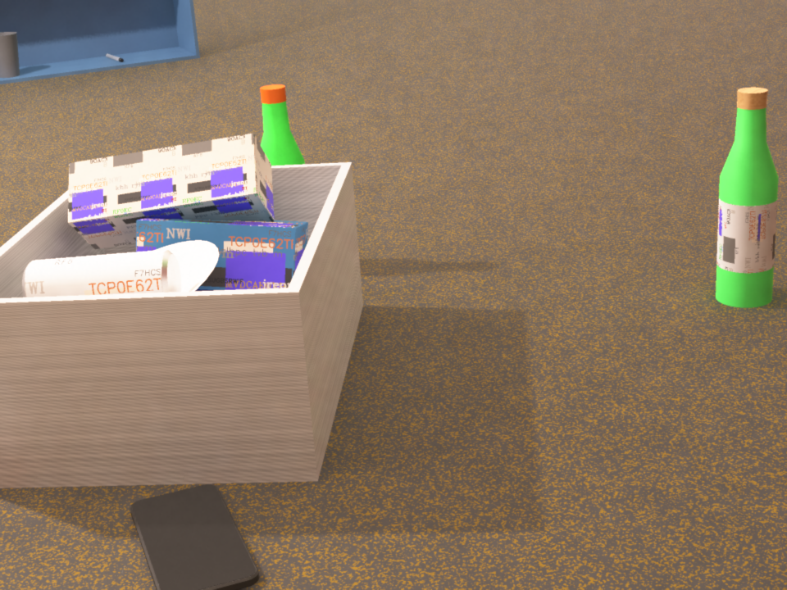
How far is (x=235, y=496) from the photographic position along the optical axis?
97.5 centimetres

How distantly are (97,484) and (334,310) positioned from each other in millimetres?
270

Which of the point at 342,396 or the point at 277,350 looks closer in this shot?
the point at 277,350

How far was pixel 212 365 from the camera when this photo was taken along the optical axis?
3.143ft

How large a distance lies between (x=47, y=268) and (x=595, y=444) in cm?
51.1

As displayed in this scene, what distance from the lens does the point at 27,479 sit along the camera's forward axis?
3.312 ft

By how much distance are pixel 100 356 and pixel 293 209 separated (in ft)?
1.322

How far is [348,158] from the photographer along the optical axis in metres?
2.011

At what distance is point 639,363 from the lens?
1166 millimetres

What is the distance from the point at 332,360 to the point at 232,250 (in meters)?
0.168

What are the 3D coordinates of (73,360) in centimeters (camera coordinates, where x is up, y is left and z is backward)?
(-5.3, 26.1, -96.5)

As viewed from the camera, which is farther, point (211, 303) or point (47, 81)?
point (47, 81)

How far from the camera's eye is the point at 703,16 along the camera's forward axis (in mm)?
3223

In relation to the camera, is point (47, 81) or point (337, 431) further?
point (47, 81)

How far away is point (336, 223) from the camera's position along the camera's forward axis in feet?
3.812

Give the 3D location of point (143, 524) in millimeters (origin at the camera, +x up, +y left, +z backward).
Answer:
(-180, 196, -927)

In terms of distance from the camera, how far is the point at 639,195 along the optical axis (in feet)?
5.572
